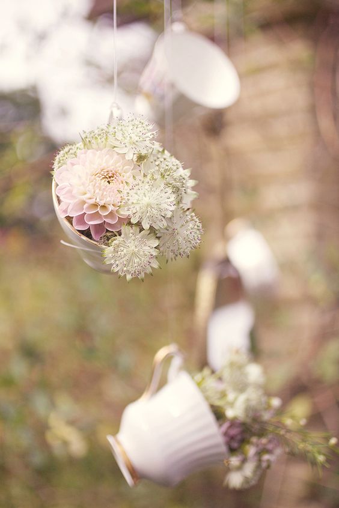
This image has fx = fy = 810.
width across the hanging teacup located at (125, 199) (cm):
8
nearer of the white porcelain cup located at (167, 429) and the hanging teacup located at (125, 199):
hanging teacup
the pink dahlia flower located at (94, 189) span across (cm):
5
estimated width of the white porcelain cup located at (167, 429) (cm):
9
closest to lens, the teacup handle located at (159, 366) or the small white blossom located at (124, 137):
small white blossom
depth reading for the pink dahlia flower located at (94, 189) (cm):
44
